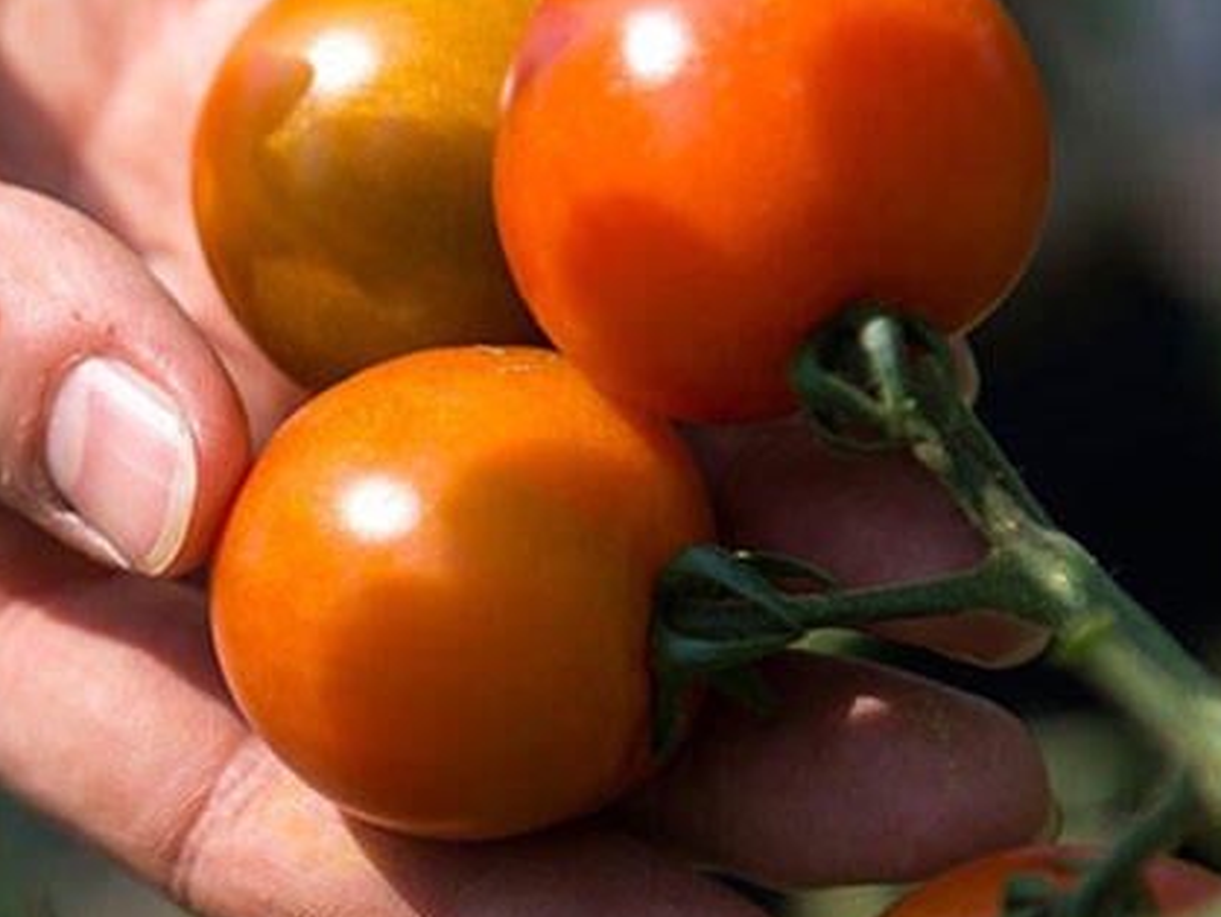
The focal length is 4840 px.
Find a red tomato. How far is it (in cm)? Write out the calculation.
Location: (763, 141)
Opposite edges: (506, 258), (1015, 30)
Apparent size = √((1015 − 506)² + (258 − 30)²) = 558 px
Physical size ≈ 4.0 cm
Depth = focal length × physical size / apparent size = 4840 × 4.0 / 558 = 34.7 cm
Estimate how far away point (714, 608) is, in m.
0.36
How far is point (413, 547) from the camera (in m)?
0.35
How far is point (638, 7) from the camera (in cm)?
34.9
